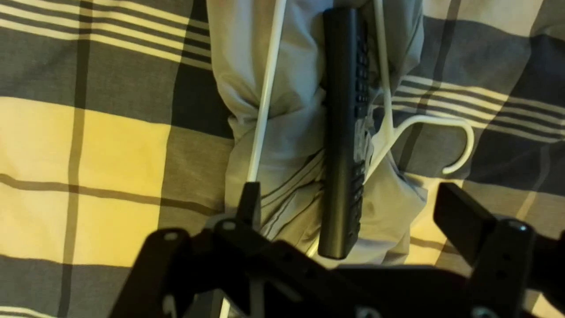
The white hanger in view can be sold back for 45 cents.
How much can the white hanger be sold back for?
The white hanger can be sold back for 45 cents.
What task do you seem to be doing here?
Possibly picking up a remote control
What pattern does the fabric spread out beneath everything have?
It has a plaid pattern of yellow and dark grey blocks with stripes.
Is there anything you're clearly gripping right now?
No, your jaws look open and nothing is clearly held between them.
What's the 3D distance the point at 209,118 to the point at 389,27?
About 17.3 cm apart.
